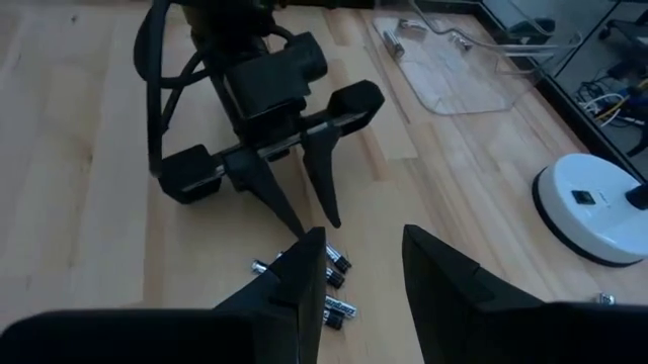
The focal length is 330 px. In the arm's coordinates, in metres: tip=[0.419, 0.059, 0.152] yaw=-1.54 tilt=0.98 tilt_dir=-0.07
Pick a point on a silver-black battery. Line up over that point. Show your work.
Silver-black battery: pixel (342, 264)
Spot straight below the gripper: (309, 335)
Offset right in the image ≈ 0.025 m
Offset up in the image ≈ 0.054 m
Image right, in the arm's axes = (cos(yaw), sin(yaw)) = (cos(-1.54), sin(-1.54)) = (0.031, -1.000)
Image up, in the arm's axes = (-sin(yaw), cos(yaw)) = (1.000, 0.031)
Move = offset right × image right + offset up × image up = 0.025 × (0.031, -1.000) + 0.054 × (1.000, 0.031) = (0.055, -0.023) m
Goal = tip + move = (0.419, 0.059) + (0.055, -0.023) = (0.474, 0.036) m
Length of the move = √(0.055² + (-0.023)²) = 0.060 m
Lined up already (within 0.02 m)? 0.060 ≥ 0.02, so no
